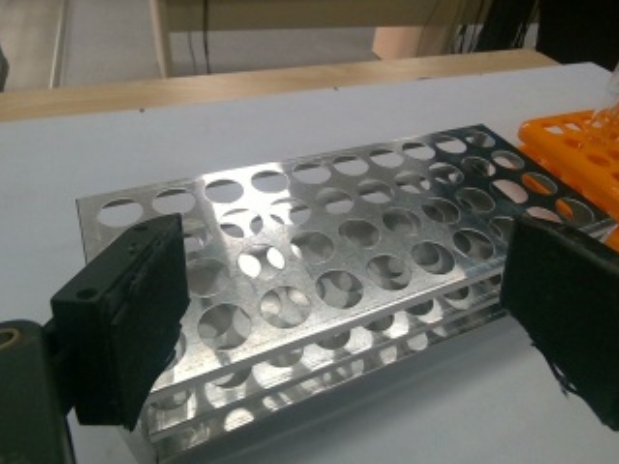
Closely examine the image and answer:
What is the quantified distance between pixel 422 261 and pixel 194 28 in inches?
58.98

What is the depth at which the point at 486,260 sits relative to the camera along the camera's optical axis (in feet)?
0.612

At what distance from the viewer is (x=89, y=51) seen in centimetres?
205.6

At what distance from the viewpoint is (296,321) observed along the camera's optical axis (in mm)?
153

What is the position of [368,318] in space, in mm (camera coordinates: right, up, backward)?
(23, -33, -161)

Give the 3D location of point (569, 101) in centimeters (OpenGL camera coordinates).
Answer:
(30.2, 15.2, -48.9)

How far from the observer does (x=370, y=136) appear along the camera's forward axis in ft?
1.279

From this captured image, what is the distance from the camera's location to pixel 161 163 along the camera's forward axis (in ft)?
1.078

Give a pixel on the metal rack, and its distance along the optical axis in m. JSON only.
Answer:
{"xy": [327, 215], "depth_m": 0.193}

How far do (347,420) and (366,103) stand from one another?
32.5 centimetres

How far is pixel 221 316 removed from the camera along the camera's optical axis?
150mm

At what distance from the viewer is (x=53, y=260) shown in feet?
0.821

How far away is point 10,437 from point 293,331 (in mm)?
110

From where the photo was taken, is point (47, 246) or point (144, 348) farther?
point (47, 246)

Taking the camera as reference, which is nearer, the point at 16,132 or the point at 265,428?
the point at 265,428

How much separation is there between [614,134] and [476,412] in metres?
0.270

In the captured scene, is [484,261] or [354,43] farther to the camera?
[354,43]

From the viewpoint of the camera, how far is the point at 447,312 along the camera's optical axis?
202 millimetres
